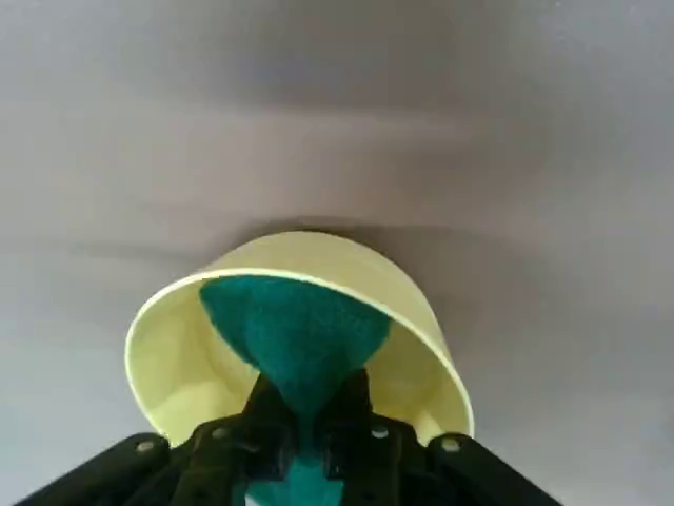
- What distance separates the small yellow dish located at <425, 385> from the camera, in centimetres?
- 16.2 cm.
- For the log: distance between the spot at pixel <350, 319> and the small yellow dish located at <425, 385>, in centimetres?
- Close to 5.7 cm.
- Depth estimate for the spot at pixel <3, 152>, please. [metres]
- Around 0.156 m.
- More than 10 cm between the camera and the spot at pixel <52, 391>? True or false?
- true
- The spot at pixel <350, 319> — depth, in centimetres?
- It's 12.6 cm away.
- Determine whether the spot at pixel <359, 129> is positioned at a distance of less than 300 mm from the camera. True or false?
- true
